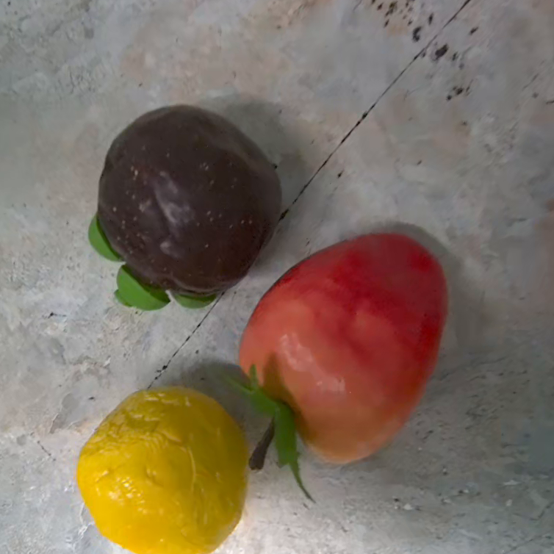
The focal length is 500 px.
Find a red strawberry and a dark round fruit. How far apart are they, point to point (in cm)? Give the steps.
Red strawberry: at (345, 344), depth: about 13.8 cm
Dark round fruit: at (186, 200), depth: about 14.4 cm
Difference across the image: about 5.9 cm
Depth difference = 14.4 - 13.8 = 0.6 cm
Distance = sqrt(difference across the image^2 + depth difference^2) = sqrt(5.9^2 + 0.6^2) = 5.9 cm
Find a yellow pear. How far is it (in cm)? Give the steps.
Pixel: (164, 473)
Opposite edges: (101, 424), (236, 526)
Size in pixels = sqrt((236 - 101)^2 + (526 - 424)^2) = 169 px
True size: about 5.3 cm
Distance from the camera = focal length * true size / size in pixels = 500 * 5.3 / 169 = 15.7 cm
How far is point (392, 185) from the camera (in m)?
0.183
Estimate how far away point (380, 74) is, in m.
0.186
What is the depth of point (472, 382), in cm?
17.2
